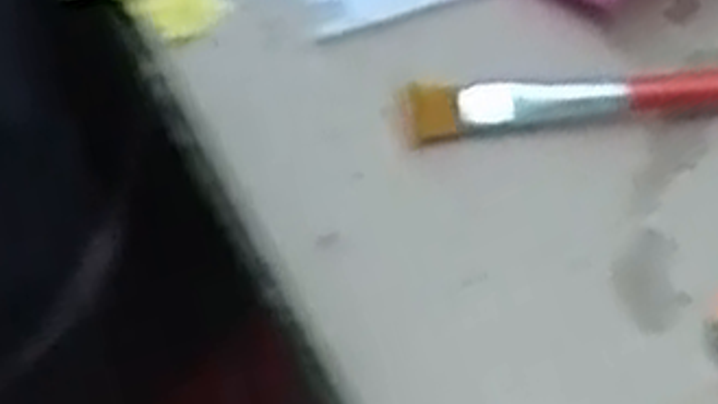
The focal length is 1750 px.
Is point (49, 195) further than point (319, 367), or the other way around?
point (49, 195)

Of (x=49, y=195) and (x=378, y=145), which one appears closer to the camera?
(x=378, y=145)

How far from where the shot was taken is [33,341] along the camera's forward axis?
0.695 metres

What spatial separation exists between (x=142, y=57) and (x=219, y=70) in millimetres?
29

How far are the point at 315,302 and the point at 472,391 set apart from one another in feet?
0.142

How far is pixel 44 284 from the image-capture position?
67.4 cm

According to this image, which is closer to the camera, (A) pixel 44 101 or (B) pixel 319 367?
(B) pixel 319 367

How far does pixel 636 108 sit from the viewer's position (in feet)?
1.243

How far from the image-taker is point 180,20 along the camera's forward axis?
0.422m

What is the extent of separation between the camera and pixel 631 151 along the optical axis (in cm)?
37.5

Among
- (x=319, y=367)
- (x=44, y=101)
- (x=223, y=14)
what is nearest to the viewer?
(x=319, y=367)

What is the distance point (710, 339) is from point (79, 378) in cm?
44.7

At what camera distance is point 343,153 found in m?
0.386

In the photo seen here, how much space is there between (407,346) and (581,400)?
0.038 metres

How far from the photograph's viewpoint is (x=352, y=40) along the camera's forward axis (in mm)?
410

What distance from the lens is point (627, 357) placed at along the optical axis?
34.3cm

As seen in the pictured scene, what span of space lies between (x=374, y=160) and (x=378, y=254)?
24 millimetres

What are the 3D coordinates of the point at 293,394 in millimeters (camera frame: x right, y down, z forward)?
(-39, 115, 1063)

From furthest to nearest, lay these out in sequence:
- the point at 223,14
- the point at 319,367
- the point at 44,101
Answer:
1. the point at 44,101
2. the point at 223,14
3. the point at 319,367

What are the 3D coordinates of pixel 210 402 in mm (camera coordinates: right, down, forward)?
(-88, 120, 1070)

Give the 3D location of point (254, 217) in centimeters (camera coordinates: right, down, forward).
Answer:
(-2.2, 0.3, 37.9)

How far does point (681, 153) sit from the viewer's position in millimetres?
373

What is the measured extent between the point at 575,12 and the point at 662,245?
0.074 meters
